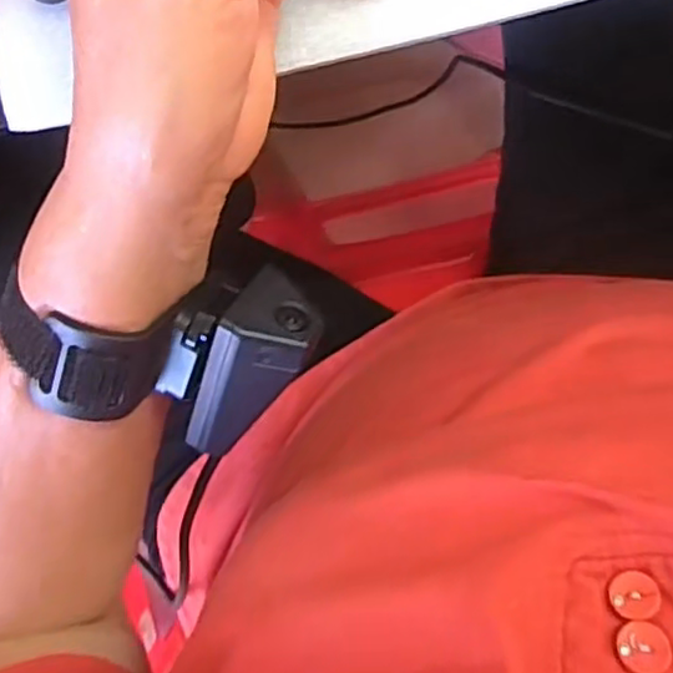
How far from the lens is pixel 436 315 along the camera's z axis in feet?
1.405

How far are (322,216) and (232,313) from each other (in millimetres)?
617

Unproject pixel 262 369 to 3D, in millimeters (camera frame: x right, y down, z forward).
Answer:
(-25, 9, 256)

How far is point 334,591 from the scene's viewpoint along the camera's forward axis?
25.4cm

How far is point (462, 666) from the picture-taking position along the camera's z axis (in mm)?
228

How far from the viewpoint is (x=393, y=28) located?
0.836ft

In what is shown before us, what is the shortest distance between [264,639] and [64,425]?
3.59 inches

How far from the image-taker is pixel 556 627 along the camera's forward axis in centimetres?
23.1

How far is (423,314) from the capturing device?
0.441 m

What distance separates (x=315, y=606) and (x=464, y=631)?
1.81 inches

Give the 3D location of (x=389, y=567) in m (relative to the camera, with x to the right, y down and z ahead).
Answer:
(0.015, 0.066, 0.250)

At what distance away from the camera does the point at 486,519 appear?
247mm

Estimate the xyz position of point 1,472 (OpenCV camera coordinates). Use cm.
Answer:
(-11.5, 4.4, 27.0)

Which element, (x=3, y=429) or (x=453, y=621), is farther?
(x=3, y=429)

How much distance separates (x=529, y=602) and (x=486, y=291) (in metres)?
0.235

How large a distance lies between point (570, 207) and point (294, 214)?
466 millimetres

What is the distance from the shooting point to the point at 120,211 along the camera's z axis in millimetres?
210

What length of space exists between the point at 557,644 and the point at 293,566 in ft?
0.269

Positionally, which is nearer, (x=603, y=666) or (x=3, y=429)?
(x=603, y=666)

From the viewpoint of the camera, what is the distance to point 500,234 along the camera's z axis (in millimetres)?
490
